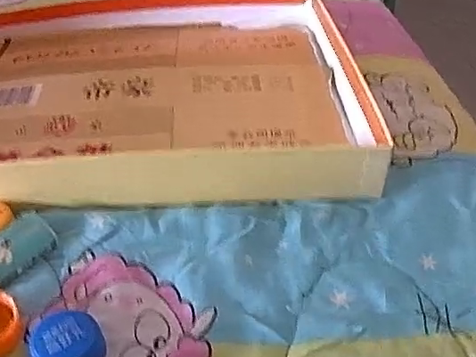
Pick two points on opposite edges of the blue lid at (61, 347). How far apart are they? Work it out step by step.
Real span: about 3.1 cm
Opposite edges: (27, 353), (105, 340)
Span in pixels = sqrt((105 - 27)^2 + (353 - 340)^2) = 79 px
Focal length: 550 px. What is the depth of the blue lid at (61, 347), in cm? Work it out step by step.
Depth = focal length * real span / span in pixels = 550 * 3.1 / 79 = 21.6 cm
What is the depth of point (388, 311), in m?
0.225
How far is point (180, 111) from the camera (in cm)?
33.3
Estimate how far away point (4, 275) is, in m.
0.239
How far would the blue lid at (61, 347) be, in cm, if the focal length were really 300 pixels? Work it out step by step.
Depth = focal length * real span / span in pixels = 300 * 3.1 / 79 = 11.8 cm
